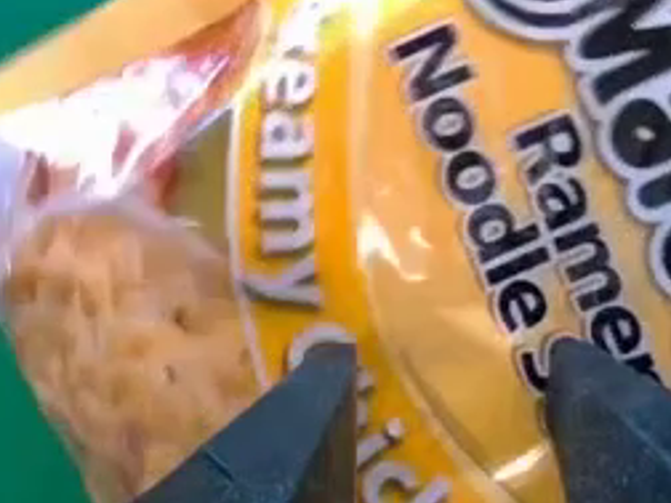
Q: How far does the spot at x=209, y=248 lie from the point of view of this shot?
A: 4.3 in
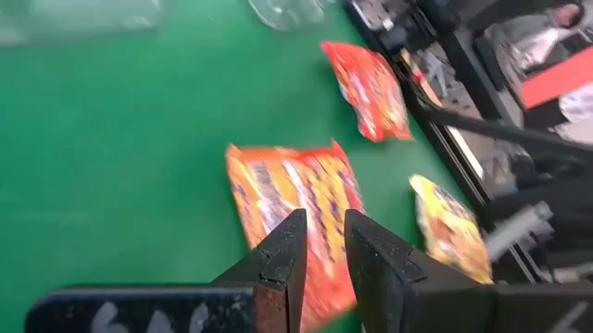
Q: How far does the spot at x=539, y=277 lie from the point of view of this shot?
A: 23.4 in
